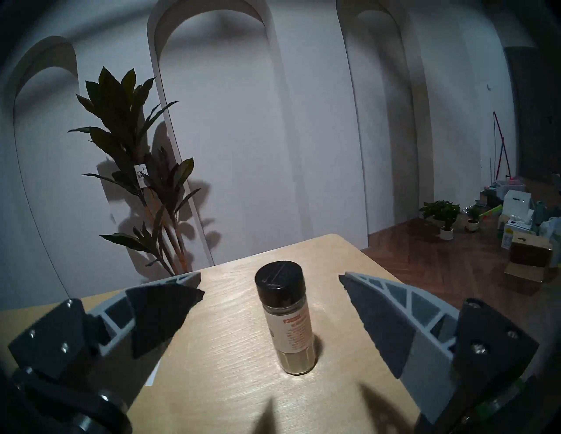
I'm curious how wide the bottle at pixel (x=279, y=280) is. I need it in cm. about 3.8 centimeters
Identify the one closer to the camera: the bottle at pixel (x=279, y=280) or the tall potted plant at pixel (x=115, y=103). the bottle
